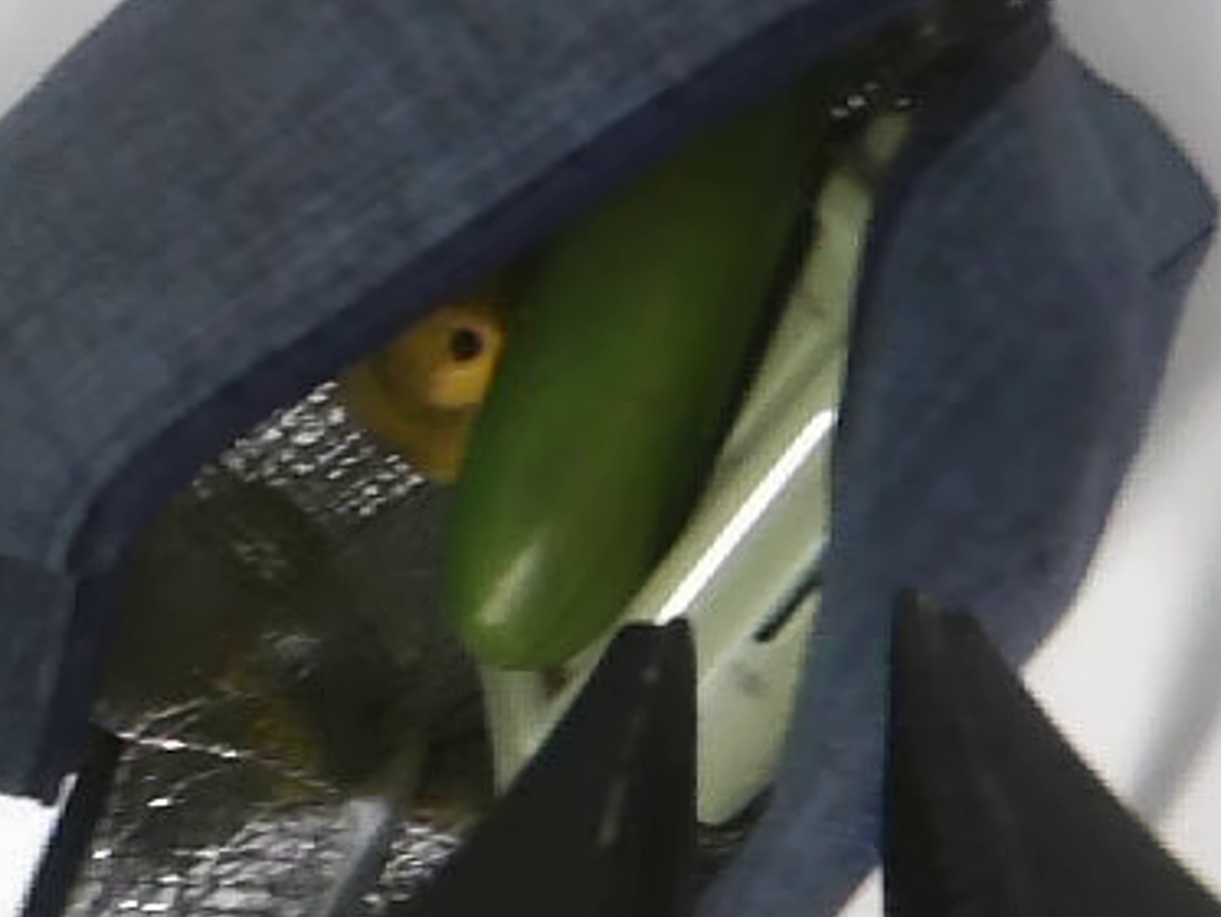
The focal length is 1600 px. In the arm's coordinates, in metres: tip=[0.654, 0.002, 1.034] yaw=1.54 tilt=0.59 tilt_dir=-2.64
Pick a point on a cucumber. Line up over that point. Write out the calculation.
Cucumber: pixel (617, 407)
Going straight down, the gripper lands at: (1122, 584)
Gap right in the picture ≈ -0.066 m
Gap up in the picture ≈ 0.034 m
Picture right, in the arm's axes = (cos(yaw), sin(yaw)) = (cos(1.54), sin(1.54)) = (0.031, 1.000)
Picture up, in the arm's axes = (-sin(yaw), cos(yaw)) = (-1.000, 0.031)
Move = gap right * picture right + gap up * picture up = -0.066 * (0.031, 1.000) + 0.034 * (-1.000, 0.031) = (-0.036, -0.065) m
Goal = tip + move = (0.654, 0.002) + (-0.036, -0.065) = (0.618, -0.063) m
Distance to move = sqrt((-0.036)^2 + (-0.065)^2) = 0.074 m
Lined up to begin with (within 0.02 m)? 0.074 >= 0.02, so no
